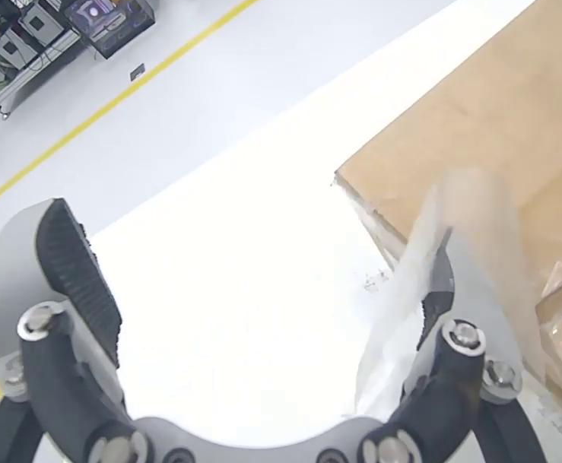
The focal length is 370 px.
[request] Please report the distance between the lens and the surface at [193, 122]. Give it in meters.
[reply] 1.655
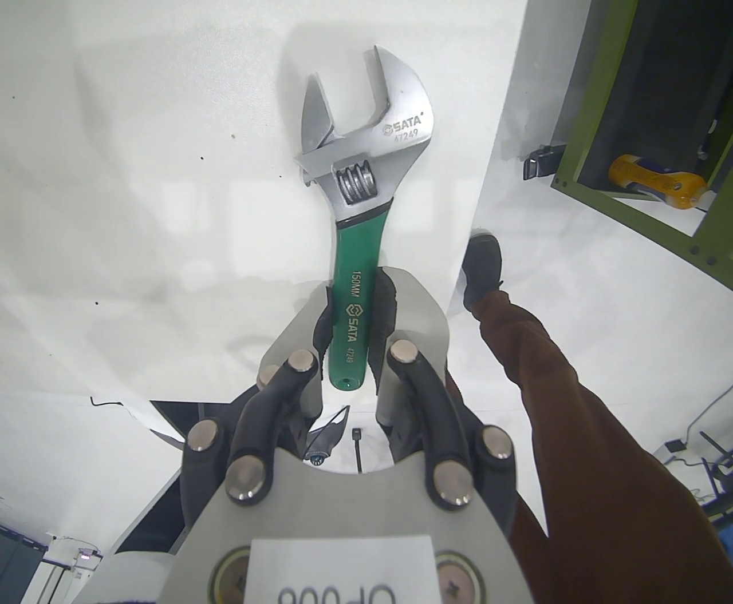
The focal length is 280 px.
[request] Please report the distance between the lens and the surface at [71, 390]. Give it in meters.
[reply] 0.184
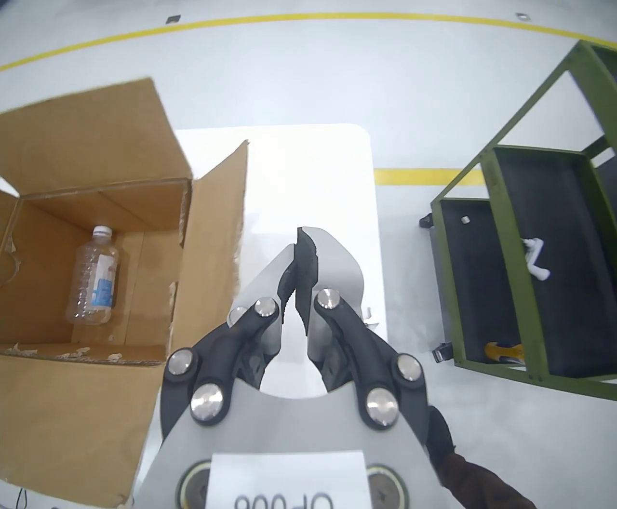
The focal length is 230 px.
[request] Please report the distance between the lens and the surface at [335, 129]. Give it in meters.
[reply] 0.522
